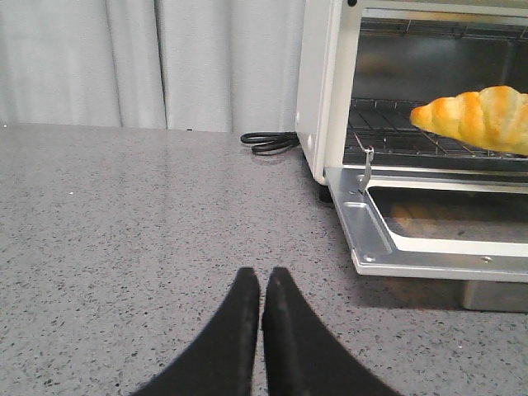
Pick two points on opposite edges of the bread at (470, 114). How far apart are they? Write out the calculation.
Physical size ≈ 4.8 cm
Endpoints: (467, 143), (474, 91)
Size in the image = √((474 − 467)² + (143 − 91)²) = 52 px
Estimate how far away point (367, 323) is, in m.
0.25
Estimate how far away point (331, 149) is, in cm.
38.3
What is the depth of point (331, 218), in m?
0.38
